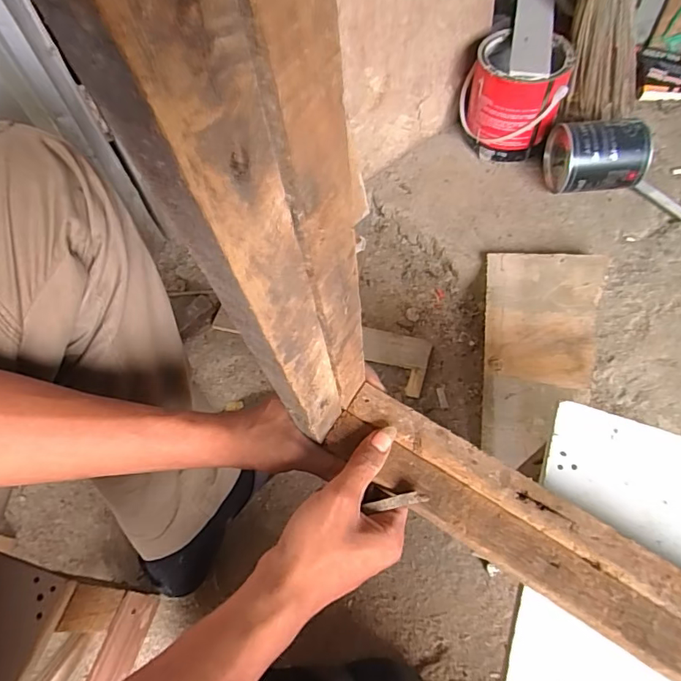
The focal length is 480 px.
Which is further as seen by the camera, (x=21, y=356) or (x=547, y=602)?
(x=21, y=356)

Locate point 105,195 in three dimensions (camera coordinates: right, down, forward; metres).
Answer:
(-0.201, -0.125, 0.410)

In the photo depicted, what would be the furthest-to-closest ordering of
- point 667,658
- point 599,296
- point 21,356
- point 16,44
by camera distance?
1. point 599,296
2. point 16,44
3. point 21,356
4. point 667,658

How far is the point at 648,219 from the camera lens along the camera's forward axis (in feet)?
2.583

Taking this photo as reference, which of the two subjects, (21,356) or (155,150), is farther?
(21,356)

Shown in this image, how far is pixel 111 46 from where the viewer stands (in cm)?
8.5

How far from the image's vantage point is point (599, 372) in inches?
26.16

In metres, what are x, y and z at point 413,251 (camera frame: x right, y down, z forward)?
(0.125, -0.154, 0.826)

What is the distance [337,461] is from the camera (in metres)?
0.355

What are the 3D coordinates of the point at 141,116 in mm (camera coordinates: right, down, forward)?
(-42, -47, 100)

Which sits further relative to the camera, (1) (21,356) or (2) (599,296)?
(2) (599,296)

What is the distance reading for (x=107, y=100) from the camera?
0.102 meters

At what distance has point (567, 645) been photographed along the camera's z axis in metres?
0.320

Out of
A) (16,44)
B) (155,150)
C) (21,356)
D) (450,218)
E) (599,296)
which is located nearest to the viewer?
(155,150)

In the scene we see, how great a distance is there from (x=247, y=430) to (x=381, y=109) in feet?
2.095

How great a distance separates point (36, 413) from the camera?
1.050 feet

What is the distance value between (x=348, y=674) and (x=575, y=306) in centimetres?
55.7

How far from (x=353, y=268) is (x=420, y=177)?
2.315 ft

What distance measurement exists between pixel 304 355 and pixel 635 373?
595 millimetres

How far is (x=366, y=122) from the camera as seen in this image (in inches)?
31.41

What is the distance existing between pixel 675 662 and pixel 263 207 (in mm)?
360

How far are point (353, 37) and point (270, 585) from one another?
0.705 m

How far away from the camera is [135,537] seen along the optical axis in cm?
50.8
